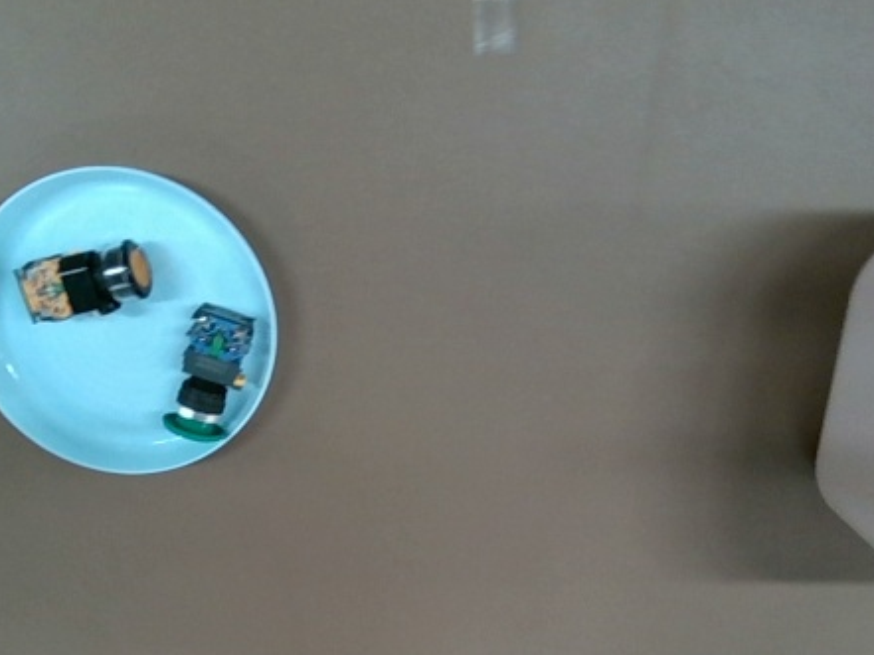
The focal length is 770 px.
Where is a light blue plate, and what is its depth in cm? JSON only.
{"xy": [86, 384], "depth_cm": 48.2}
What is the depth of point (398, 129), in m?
0.439
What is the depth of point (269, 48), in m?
0.423
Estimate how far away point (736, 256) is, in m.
0.468
